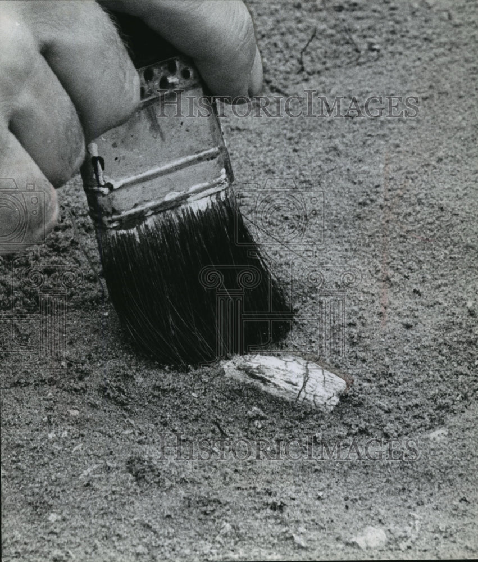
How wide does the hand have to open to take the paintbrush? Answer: about 2.0 inches
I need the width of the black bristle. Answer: about 2.5 inches
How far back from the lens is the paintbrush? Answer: about 16.1 inches
